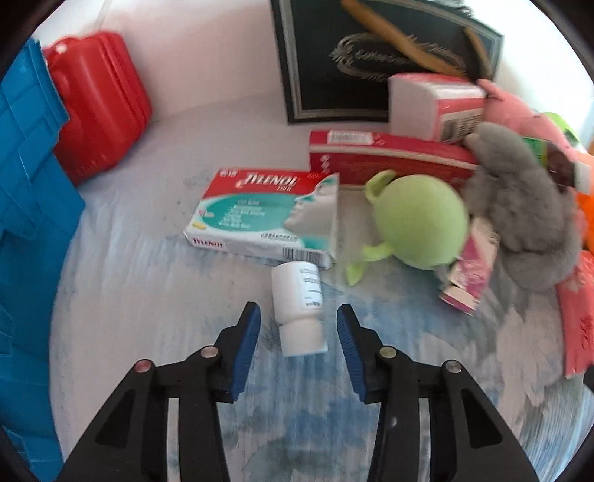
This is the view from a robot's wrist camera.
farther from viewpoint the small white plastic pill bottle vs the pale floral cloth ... The pale floral cloth
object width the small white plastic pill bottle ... 2.6 centimetres
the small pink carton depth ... 11.7 centimetres
